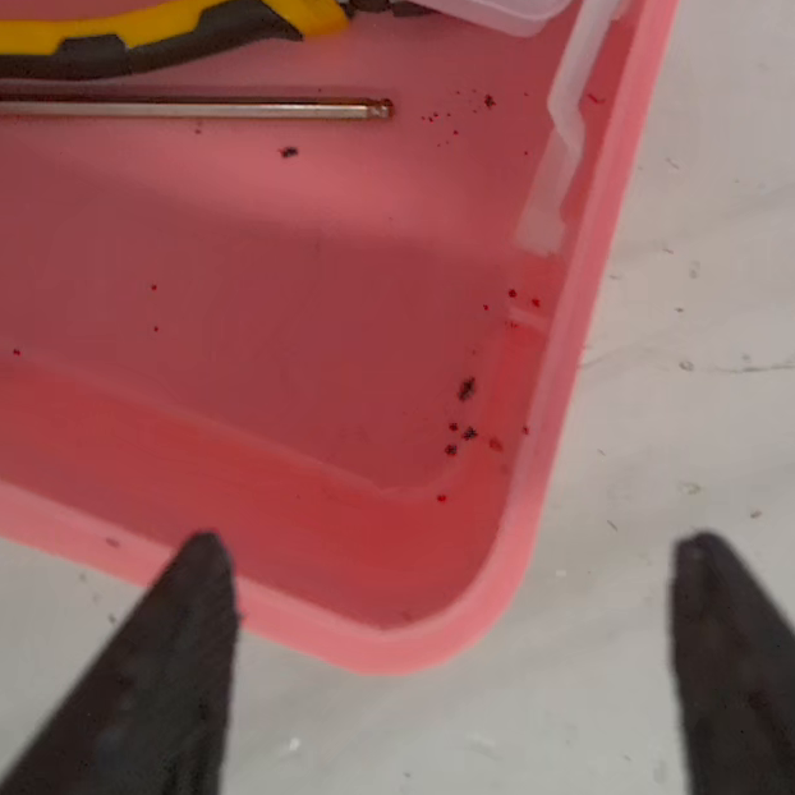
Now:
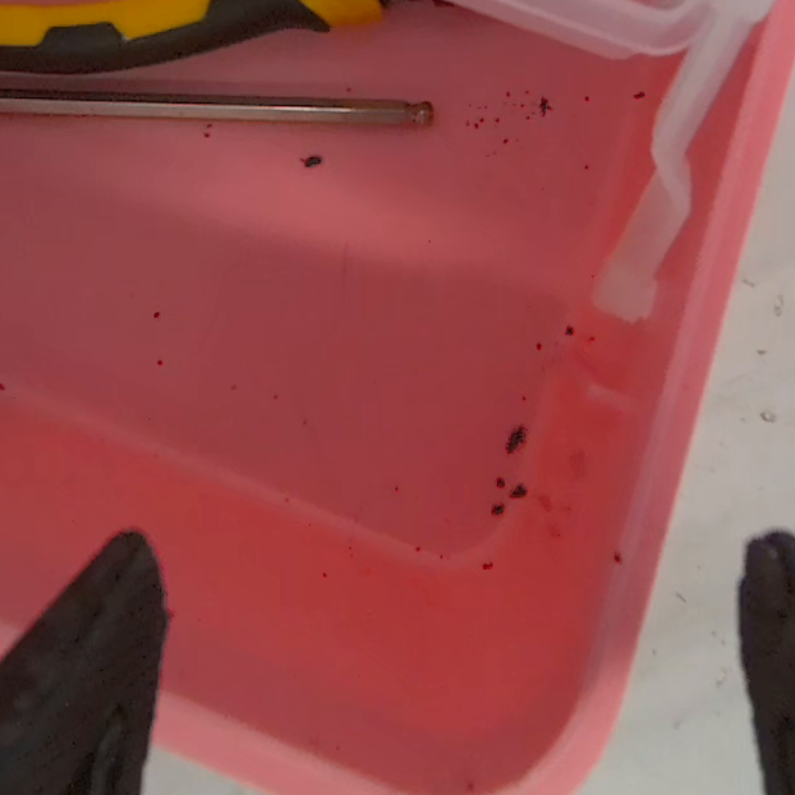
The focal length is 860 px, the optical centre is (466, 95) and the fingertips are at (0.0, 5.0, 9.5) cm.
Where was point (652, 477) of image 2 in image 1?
[552, 369]
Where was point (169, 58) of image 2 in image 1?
[165, 64]
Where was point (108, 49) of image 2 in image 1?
[113, 57]
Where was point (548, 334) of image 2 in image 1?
[494, 296]
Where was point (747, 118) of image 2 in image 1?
[629, 77]
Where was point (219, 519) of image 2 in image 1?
[210, 459]
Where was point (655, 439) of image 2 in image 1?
[553, 341]
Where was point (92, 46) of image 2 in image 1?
[100, 55]
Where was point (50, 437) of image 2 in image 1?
[61, 393]
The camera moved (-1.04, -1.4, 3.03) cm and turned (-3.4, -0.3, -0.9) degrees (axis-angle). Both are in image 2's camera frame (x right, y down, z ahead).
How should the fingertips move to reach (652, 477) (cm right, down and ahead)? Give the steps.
Same point in image 1: (552, 369)
Lens distortion: small
Corrected for the turn = (552, 369) rotated by (3.4, 0.3, 0.9) degrees = (551, 315)
Shift in y = 315 - 477 = -162 px
Pixels from centre = 315 - 95 = 220 px
Depth = (focal length * move down - pixels from centre * move ahead) / shift = (860 * (-1.4) - 220 * 3.03) / (-162) = (-1204 - 666.6) / (-162) = -1870.6 / (-162) = 11.5 cm
Right of the camera: about 2.5 cm
Down from the camera: about 4.8 cm
From the fingertips = (right, down, depth) - fingertips = (2.5, 4.8, 11.5) - (0.0, 5.0, 9.5) = (2.5, -0.2, 2.0) cm
Would closing now pinch that exact spot? no
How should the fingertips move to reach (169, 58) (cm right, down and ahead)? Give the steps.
Same point in image 1: (165, 64)
Lens distortion: small
Corrected for the turn = (165, 64) rotated by (3.4, 0.3, 0.9) degrees = (170, 8)
Shift in y = 8 - 58 = -50 px
Pixels from centre = 8 - 95 = -87 px
Depth = (focal length * move down - pixels from centre * move ahead) / shift = (860 * (-1.4) - (-87) * 3.03) / (-50) = (-1204 - (-263.61)) / (-50) = -940.39 / (-50) = 18.8 cm
Right of the camera = (x - centre x) * depth / focal length = (169 - 466) * 18.8 / 860 = -6.5 cm
Down from the camera = (y - centre y) * depth / focal length = (58 - 95) * 18.8 / 860 = -0.8 cm
From the fingertips = (right, down, depth) - fingertips = (-6.5, -0.8, 18.8) - (0.0, 5.0, 9.5) = (-6.5, -5.8, 9.3) cm
Would closing now pinch that exact spot? no
